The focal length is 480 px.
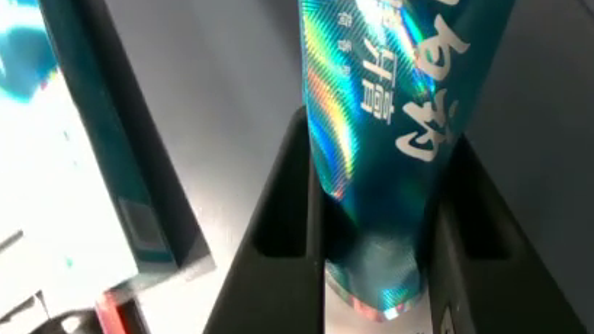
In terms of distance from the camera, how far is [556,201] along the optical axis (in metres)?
0.26

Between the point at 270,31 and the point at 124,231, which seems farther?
the point at 270,31

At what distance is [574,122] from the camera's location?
0.878 ft

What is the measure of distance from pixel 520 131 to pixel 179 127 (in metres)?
0.20

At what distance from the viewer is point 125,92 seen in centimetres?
27.1

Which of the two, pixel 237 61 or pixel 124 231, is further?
pixel 237 61

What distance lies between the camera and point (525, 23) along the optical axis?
282 mm

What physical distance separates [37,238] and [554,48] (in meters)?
0.29

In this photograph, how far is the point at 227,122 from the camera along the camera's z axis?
27.0cm

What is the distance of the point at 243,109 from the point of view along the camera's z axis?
0.27 metres

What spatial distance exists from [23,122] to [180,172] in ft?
0.25

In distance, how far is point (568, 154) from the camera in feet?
0.87

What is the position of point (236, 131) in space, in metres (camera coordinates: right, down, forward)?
(-0.033, -0.020, 0.269)

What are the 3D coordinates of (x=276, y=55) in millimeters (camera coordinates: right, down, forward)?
(-12, -67, 282)

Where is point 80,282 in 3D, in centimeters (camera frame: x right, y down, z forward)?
(-8.8, 4.7, 20.4)

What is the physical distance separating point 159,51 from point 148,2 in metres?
0.04

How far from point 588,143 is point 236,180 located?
20.4 cm

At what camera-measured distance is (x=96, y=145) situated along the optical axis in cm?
21.8

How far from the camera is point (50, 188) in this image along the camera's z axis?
21.3 cm

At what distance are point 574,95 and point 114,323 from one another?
0.28 m
